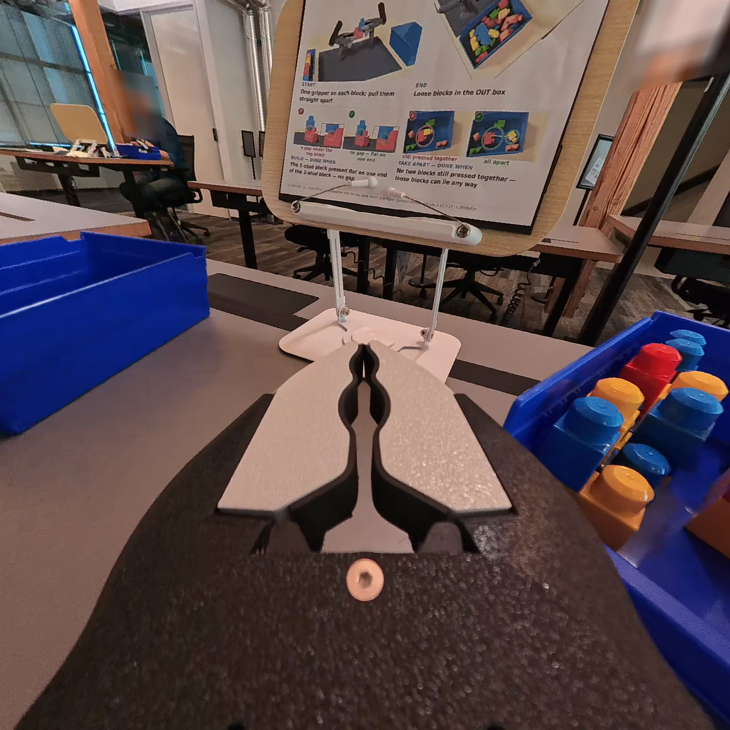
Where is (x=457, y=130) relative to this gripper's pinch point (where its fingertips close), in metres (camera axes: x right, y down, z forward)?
(0.085, -0.208, 0.139)

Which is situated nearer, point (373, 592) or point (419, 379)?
point (373, 592)

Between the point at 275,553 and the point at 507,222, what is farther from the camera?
the point at 507,222

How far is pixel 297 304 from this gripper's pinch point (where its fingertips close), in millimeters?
423

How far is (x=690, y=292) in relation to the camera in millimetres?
1754

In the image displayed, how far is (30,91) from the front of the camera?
441.3 centimetres

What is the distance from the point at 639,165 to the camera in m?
1.829

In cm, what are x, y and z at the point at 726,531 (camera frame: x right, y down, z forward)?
(24.4, 11.2, 20.7)

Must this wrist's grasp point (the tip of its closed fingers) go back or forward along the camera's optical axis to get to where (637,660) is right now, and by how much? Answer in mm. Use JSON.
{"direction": "back", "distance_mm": 100}

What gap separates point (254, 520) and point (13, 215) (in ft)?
3.650

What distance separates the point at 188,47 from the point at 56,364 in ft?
19.636

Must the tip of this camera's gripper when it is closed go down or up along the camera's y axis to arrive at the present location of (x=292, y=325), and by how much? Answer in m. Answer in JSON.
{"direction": "up", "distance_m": 0.053}

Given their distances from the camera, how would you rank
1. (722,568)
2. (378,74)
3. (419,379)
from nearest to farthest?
1. (419,379)
2. (722,568)
3. (378,74)

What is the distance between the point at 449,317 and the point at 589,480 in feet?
1.179

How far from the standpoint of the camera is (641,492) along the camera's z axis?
18.5 centimetres

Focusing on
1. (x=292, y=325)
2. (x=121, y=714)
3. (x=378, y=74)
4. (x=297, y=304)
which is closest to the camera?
(x=121, y=714)

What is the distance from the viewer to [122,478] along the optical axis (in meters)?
0.237

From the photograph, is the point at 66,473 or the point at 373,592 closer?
the point at 373,592

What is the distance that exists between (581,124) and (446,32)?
149 mm

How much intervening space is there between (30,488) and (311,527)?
28.8 cm

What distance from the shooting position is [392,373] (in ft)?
0.346

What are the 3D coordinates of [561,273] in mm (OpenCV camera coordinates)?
(896, -416, 1395)

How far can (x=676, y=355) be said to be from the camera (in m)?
0.254

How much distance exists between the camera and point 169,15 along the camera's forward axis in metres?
3.931

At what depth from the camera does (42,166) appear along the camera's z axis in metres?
2.653

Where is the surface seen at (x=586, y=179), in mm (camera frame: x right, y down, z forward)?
(1558, -1304, 2154)

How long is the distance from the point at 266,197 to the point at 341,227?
0.375 ft
